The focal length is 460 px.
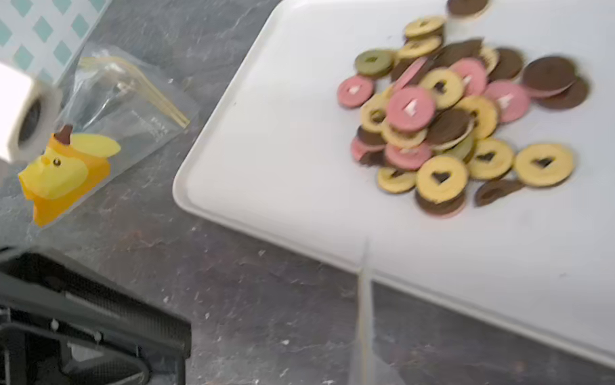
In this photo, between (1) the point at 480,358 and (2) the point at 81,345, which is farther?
(1) the point at 480,358

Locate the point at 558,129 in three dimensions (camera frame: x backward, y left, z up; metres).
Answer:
(-0.380, -0.161, 0.037)

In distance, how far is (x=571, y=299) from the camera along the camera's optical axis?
0.318m

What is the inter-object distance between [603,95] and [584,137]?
3.4 cm

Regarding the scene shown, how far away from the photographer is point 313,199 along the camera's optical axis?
403 millimetres

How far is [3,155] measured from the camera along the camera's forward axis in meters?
0.141

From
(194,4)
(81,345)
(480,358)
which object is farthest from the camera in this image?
(194,4)

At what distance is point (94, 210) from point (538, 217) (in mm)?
403

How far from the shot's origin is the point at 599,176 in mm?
355

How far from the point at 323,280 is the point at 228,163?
0.154 meters

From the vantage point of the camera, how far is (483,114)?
0.378 metres

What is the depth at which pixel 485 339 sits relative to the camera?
1.042ft

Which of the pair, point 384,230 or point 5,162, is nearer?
point 5,162

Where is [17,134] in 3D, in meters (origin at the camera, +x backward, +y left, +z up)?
(-0.142, 0.101, 0.020)

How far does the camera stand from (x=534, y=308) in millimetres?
320

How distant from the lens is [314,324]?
347mm

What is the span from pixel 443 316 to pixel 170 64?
0.427 m

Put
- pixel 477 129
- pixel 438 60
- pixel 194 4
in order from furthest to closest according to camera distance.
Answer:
pixel 194 4, pixel 438 60, pixel 477 129

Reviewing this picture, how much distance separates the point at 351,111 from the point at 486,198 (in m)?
0.135

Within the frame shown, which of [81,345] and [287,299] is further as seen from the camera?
[287,299]

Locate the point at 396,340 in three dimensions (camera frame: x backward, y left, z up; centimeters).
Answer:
(-32.8, -5.5, -9.3)

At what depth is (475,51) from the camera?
1.330 ft

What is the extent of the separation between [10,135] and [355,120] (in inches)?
12.99
